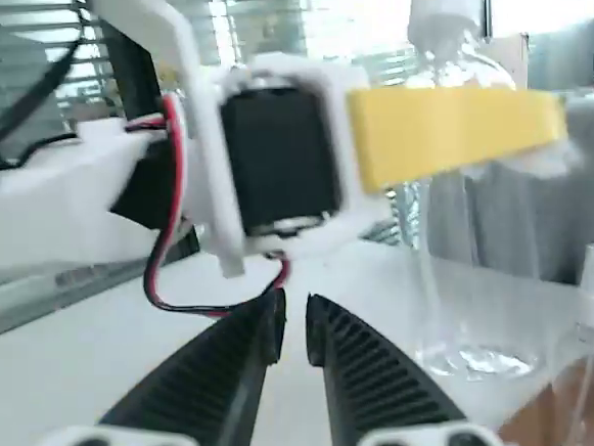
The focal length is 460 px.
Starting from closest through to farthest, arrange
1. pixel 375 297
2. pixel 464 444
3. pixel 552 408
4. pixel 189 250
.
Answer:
pixel 464 444 < pixel 552 408 < pixel 375 297 < pixel 189 250

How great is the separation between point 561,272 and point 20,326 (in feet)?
2.145

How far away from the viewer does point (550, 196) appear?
492 millimetres

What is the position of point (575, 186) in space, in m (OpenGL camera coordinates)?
(0.286, 0.037, -0.466)

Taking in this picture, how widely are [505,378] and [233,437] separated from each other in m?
0.351

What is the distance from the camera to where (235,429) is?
0.285ft

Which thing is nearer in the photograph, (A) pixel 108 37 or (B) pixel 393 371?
(B) pixel 393 371

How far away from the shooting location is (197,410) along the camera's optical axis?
8.6 cm

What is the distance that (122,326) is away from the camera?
1.784ft

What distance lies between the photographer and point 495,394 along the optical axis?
358 millimetres

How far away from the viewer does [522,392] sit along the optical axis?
355mm

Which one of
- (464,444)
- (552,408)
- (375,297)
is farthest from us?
(375,297)

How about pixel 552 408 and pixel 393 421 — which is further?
pixel 552 408

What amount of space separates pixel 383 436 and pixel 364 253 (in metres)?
0.558

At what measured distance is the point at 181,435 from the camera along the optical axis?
80mm

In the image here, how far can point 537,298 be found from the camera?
0.474 meters

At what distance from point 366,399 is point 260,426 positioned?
306mm

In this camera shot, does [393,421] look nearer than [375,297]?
Yes

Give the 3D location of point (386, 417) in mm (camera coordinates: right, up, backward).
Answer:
(16, -36, -84)

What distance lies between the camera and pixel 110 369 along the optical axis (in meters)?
0.468

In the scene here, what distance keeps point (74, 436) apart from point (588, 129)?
1.585 feet

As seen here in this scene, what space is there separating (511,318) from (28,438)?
0.449 m

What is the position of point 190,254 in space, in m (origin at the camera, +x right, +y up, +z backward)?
(-0.169, -0.050, -0.743)
